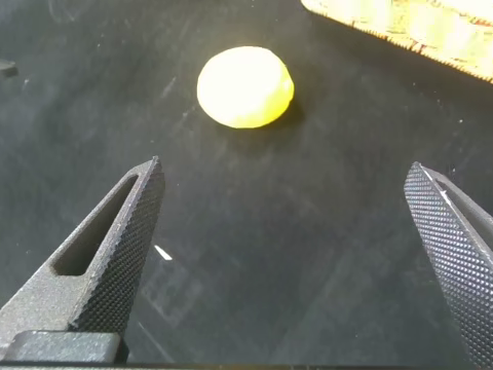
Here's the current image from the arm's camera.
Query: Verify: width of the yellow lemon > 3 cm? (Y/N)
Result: Y
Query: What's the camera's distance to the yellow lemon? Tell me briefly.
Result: The camera is 26.5 cm from the yellow lemon.
